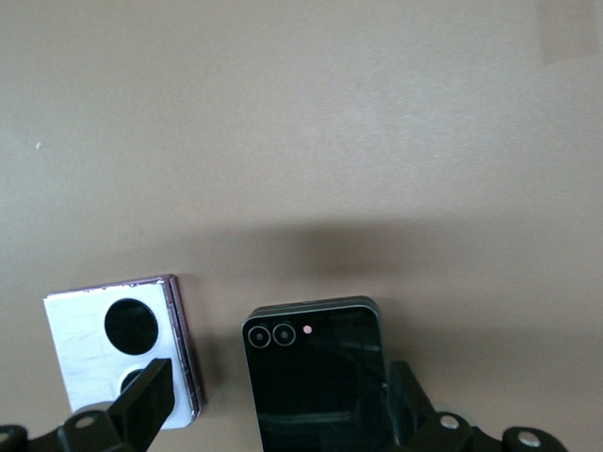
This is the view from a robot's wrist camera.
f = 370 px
Work out how far the small black phone at 315,372 is from the camera's viewpoint. [millimetres]
188 millimeters or so.
Compute the depth of the surface at 393,203 in camera coordinates. [millimetres]
Maybe 186 millimeters.
Does the surface at 581,17 lie farther from the camera than the surface at 127,67?
no
What depth does the camera see the surface at 149,172 at? [millimetres]
It's roughly 202 millimeters from the lens.
From the camera, how far is the surface at 74,384? [millimetres]
Depth: 207 millimeters.
Give me the direct distance from the small black phone at 315,372 to the surface at 74,384. [millimetres]
The distance is about 139 millimeters.
What's the distance to the surface at 327,412 from the camera position? [millimetres]
That's 191 millimeters.
Give the depth of the surface at 381,279 relative to the camera. [millimetres]
About 192 millimeters.
